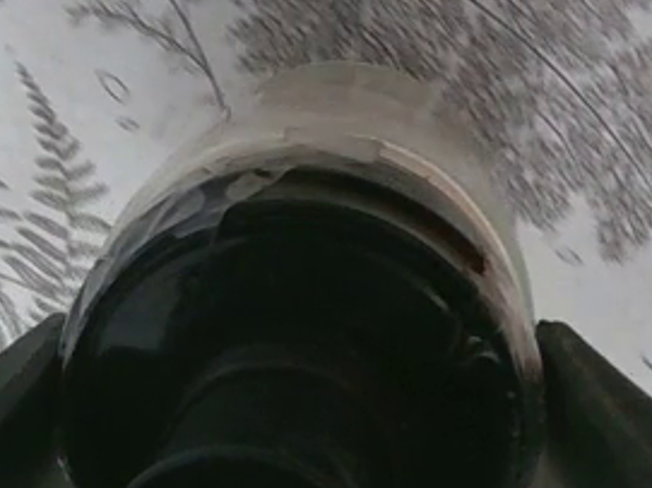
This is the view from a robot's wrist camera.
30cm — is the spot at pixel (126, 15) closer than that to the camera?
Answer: yes
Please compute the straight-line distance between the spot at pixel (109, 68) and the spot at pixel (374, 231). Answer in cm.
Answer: 14.4
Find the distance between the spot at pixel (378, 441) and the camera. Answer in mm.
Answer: 104
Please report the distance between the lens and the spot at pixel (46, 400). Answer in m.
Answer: 0.120
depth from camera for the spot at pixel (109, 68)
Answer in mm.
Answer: 238
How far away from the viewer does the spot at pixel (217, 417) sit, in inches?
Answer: 3.8
